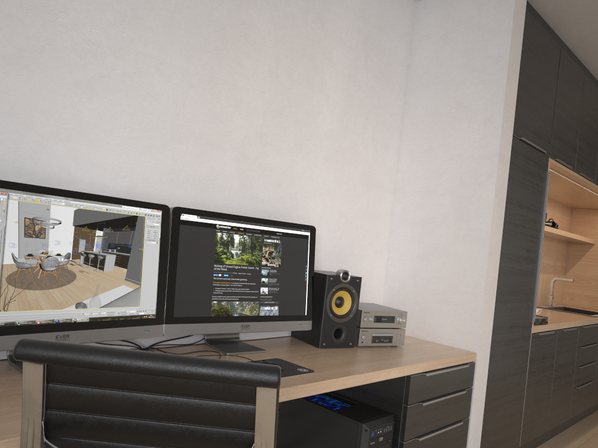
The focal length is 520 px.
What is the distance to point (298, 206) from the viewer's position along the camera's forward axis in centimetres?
247

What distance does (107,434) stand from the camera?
3.19 ft

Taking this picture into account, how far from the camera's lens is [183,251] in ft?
6.17

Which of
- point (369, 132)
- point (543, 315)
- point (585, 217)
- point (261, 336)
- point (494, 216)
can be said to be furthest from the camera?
point (585, 217)

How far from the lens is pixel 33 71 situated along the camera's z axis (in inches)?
62.4

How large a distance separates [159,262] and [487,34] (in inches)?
82.7

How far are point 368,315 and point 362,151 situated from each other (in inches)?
35.6

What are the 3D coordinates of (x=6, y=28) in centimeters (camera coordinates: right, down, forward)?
(-86, -58, 152)

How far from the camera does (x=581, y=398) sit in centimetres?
406

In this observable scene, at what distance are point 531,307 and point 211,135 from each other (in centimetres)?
222

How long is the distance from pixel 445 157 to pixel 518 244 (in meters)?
0.65

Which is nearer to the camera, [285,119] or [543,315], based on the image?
[285,119]

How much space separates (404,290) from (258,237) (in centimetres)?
117

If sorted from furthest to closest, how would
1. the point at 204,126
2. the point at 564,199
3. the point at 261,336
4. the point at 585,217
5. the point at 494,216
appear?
the point at 585,217 → the point at 564,199 → the point at 494,216 → the point at 261,336 → the point at 204,126

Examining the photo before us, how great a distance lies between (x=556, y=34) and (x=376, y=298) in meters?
2.04

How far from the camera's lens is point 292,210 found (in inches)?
96.1

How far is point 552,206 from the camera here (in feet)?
16.5

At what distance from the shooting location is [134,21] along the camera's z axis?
1.81 meters

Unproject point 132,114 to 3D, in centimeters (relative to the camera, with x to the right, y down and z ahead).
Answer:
(-59, -39, 183)

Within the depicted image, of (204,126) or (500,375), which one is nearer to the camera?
(204,126)

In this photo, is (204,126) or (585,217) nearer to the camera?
(204,126)

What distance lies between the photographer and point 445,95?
9.47 feet

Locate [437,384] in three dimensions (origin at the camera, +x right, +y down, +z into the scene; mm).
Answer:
(626, 723, 2337)
